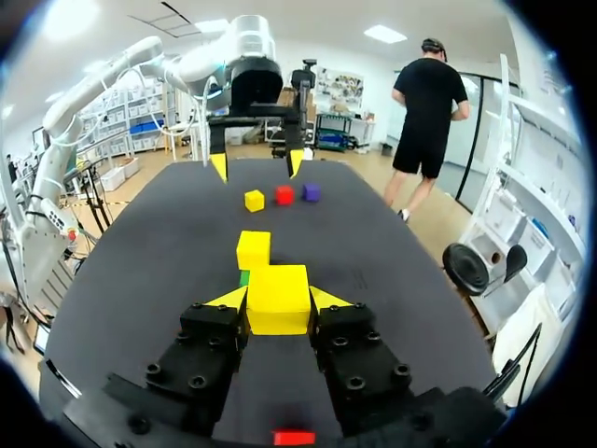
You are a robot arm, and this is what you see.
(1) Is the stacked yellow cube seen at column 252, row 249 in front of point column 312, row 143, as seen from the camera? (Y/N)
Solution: Y
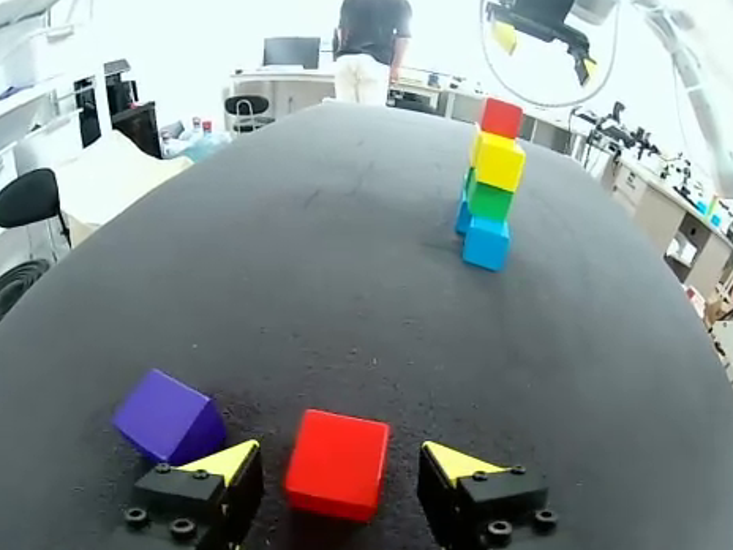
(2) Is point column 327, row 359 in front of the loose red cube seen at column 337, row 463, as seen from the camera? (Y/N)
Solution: N
